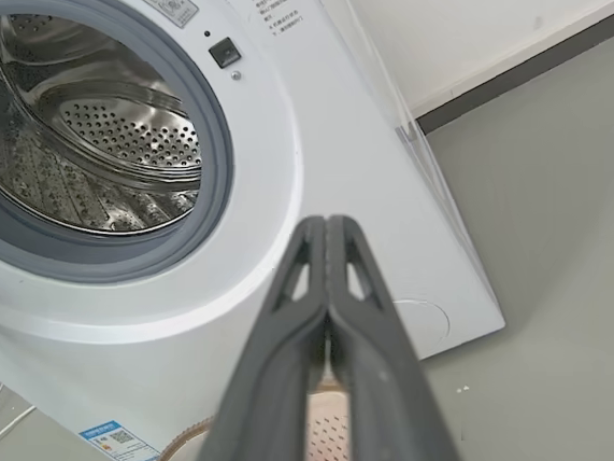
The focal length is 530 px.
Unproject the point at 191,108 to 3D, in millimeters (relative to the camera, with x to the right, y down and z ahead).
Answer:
(-110, -116, 503)

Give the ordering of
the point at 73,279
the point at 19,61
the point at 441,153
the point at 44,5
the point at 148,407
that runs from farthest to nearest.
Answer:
the point at 441,153, the point at 19,61, the point at 148,407, the point at 73,279, the point at 44,5

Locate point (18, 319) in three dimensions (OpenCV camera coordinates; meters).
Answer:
(-0.355, 0.109, 0.664)

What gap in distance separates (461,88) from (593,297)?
0.560 meters

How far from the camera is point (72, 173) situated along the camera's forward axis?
0.935m

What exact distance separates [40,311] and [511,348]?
58.7cm

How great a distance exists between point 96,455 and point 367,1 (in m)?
0.980

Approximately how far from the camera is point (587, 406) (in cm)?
57.0

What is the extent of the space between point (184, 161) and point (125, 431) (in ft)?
1.539

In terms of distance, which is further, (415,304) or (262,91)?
(415,304)

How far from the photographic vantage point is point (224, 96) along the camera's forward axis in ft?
1.633

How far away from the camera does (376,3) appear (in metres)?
0.994

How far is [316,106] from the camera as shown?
0.481 m

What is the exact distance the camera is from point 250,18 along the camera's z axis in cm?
43.5

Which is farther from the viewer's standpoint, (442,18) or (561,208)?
(442,18)

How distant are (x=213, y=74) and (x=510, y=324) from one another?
1.607 ft

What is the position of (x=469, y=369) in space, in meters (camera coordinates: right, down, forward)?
(0.207, 0.178, 0.687)

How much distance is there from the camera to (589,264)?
0.692 m

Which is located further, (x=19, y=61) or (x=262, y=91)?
(x=19, y=61)

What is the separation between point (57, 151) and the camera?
931 mm

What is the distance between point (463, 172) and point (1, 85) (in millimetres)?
815

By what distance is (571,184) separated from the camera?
0.811 metres

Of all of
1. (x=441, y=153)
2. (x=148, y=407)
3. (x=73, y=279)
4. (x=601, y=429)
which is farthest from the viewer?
(x=441, y=153)
